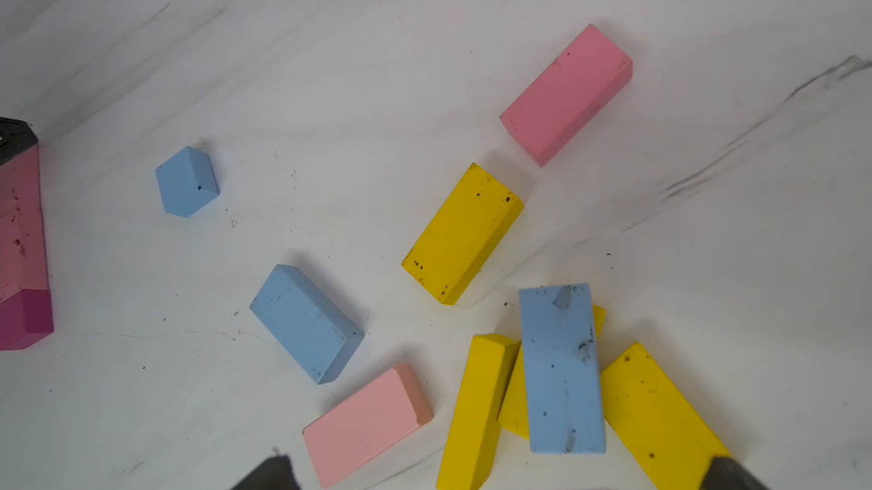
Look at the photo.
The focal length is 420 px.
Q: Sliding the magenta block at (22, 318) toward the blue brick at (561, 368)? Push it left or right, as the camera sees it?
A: right
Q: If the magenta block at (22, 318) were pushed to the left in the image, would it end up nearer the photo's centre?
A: no
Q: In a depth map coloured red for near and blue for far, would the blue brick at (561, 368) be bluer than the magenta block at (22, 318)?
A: no
